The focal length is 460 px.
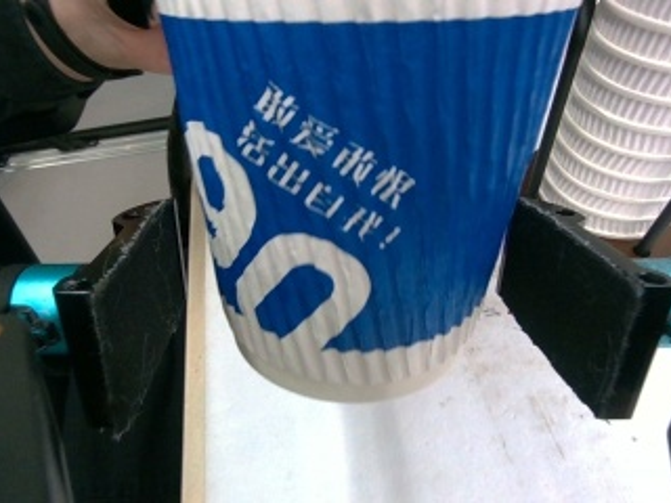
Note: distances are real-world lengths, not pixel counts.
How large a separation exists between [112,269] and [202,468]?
17.6 cm

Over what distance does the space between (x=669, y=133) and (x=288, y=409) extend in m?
0.219

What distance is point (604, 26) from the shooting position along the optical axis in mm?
206

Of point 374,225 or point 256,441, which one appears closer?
point 374,225

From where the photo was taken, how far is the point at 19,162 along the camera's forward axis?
1.518m

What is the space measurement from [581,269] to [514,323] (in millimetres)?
178

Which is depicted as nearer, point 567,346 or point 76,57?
point 567,346

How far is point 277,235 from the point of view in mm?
75

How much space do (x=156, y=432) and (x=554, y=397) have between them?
0.201 m

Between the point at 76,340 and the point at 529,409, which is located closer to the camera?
the point at 76,340

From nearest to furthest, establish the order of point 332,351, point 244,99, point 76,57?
point 244,99 < point 332,351 < point 76,57

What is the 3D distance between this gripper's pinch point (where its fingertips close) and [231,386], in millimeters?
155

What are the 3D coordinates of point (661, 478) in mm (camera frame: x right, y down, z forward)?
(138, 97, 202)

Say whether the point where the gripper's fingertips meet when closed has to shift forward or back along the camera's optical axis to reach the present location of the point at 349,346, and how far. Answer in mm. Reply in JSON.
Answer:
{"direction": "back", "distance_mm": 28}

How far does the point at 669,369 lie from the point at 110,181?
1.497m

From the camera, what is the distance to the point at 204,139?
0.236 feet

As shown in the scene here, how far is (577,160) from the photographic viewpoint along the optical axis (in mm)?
247

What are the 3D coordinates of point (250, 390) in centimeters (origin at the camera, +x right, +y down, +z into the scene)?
(-4.5, 7.4, 23.9)

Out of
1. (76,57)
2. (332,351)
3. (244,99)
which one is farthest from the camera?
(76,57)

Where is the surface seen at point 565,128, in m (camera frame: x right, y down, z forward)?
(0.120, -0.065, 0.247)

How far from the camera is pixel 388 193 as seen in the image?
70 millimetres

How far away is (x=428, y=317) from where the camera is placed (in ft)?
0.278

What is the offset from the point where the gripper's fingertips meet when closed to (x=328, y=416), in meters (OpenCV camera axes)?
(-0.005, 0.076, 0.116)

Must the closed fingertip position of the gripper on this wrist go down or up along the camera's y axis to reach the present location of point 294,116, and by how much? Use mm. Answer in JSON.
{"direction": "up", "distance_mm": 25}

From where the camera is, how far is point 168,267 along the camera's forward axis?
3.78 inches

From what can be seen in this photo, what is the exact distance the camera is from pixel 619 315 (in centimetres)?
7.8
